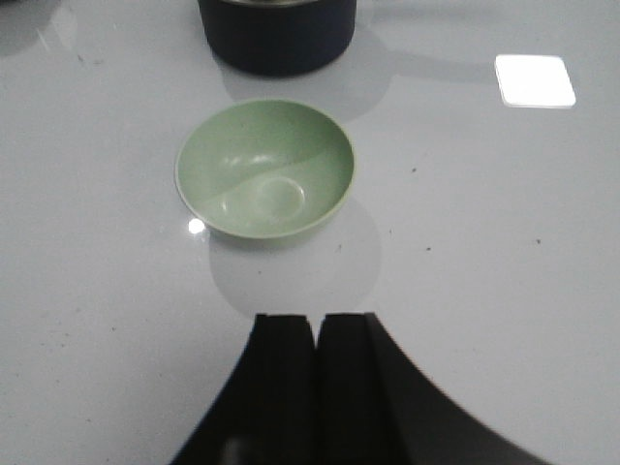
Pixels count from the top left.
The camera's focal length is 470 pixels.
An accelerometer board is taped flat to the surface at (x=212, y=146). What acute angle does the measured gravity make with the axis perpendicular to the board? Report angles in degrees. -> 58 degrees
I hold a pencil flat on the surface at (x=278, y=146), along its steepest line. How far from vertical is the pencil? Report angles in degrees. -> 25 degrees
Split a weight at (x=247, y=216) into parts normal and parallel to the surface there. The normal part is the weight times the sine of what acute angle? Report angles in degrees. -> 73 degrees
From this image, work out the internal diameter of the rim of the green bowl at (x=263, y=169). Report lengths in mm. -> 122 millimetres
